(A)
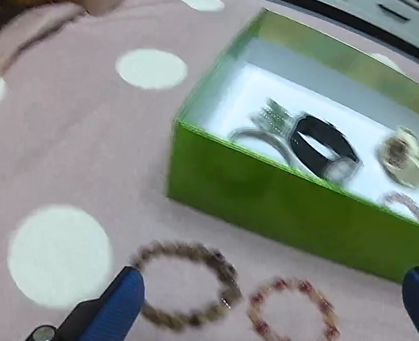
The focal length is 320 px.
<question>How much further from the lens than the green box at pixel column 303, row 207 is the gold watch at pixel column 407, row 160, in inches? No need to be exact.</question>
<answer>3</answer>
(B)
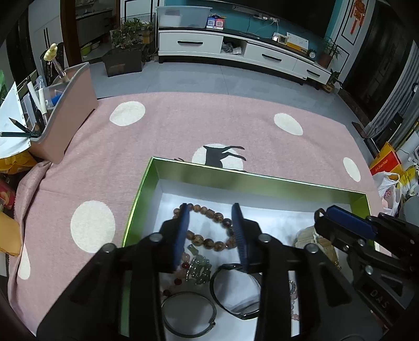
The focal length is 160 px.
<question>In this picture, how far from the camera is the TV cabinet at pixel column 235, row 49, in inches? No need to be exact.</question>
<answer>52</answer>
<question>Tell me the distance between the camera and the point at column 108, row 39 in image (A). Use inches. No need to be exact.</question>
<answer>13</answer>
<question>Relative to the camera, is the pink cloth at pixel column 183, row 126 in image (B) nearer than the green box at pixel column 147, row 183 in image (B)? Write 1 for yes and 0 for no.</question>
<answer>0</answer>
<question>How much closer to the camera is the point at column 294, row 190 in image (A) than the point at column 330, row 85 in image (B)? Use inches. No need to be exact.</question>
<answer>56</answer>
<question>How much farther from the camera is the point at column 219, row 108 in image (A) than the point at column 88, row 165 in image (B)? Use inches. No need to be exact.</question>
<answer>4</answer>
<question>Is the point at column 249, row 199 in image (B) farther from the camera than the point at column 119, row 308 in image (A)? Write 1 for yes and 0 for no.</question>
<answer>1</answer>
